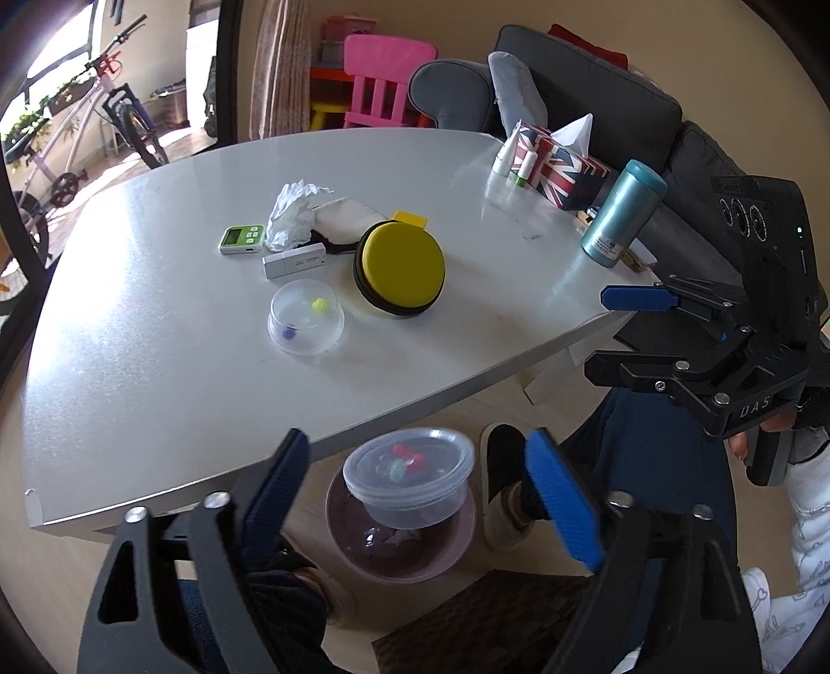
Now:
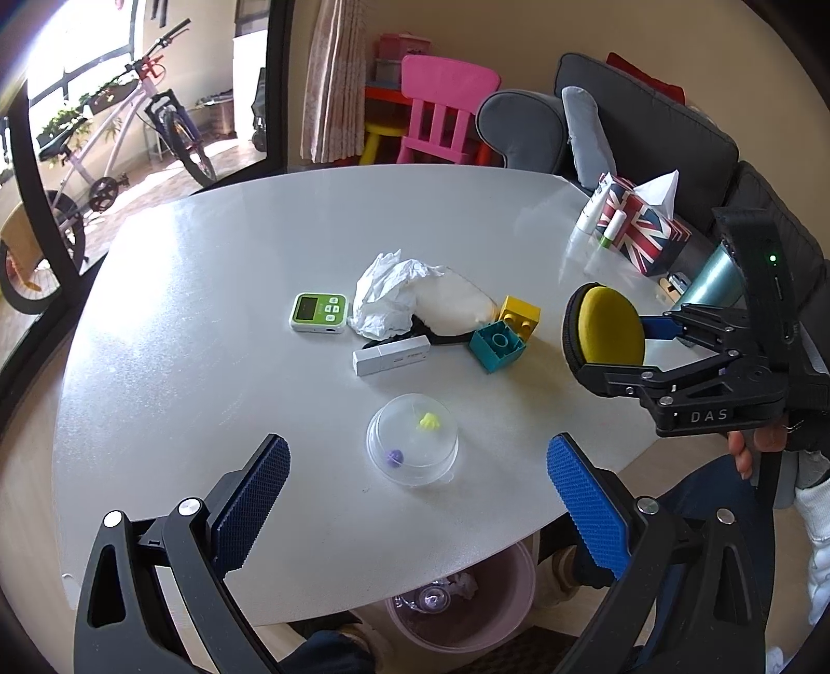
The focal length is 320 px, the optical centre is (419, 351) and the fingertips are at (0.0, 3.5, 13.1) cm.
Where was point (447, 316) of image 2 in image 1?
[344, 230]
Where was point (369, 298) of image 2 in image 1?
[275, 216]
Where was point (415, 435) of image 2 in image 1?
[307, 315]
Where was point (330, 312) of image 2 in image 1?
[250, 237]
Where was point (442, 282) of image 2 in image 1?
[342, 207]
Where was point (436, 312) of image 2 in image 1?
[334, 227]
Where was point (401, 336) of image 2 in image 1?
[302, 245]
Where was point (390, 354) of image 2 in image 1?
[291, 257]
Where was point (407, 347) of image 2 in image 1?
[306, 251]
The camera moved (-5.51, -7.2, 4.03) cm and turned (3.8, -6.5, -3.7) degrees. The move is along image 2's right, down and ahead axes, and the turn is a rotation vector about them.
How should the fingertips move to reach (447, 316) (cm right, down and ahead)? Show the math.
In image 1: (344, 230)
Lens distortion: too large to triangulate
Depth ≈ 26.0 cm
Right of the camera = (x - centre x) * depth / focal length = (447 - 419) * 26.0 / 320 = 2.3 cm
Down from the camera = (y - centre y) * depth / focal length = (316 - 351) * 26.0 / 320 = -2.8 cm
From the fingertips = (right, down, depth) - fingertips = (2.3, -2.8, 26.0) - (0.0, 3.5, 13.1) = (2.3, -6.3, 12.9) cm
Between the fingers? no
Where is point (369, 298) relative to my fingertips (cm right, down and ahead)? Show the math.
In image 1: (275, 216)
Lens distortion: too large to triangulate
Depth ≈ 22.2 cm
Right of the camera = (x - centre x) * depth / focal length = (369 - 419) * 22.2 / 320 = -3.5 cm
Down from the camera = (y - centre y) * depth / focal length = (298 - 351) * 22.2 / 320 = -3.7 cm
From the fingertips = (right, down, depth) - fingertips = (-3.5, -3.7, 22.2) - (0.0, 3.5, 13.1) = (-3.5, -7.2, 9.1) cm
Between the fingers? no
